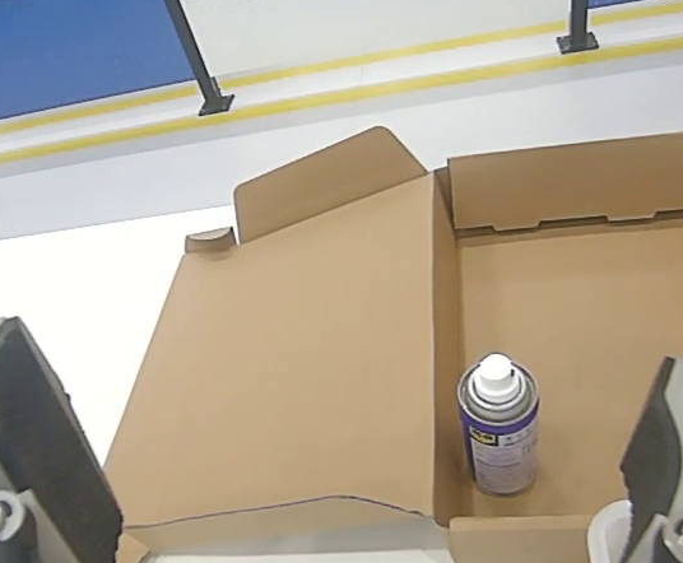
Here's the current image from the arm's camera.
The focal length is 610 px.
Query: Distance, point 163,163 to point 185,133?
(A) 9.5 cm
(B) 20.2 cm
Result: (B) 20.2 cm
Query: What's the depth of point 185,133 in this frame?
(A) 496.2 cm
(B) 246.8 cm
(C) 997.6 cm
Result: (B) 246.8 cm
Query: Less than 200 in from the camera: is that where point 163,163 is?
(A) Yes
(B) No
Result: (A) Yes
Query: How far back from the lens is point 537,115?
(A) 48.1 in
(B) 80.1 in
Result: (B) 80.1 in
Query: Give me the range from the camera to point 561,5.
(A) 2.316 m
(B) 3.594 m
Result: (A) 2.316 m
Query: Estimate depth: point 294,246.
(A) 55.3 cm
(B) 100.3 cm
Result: (A) 55.3 cm
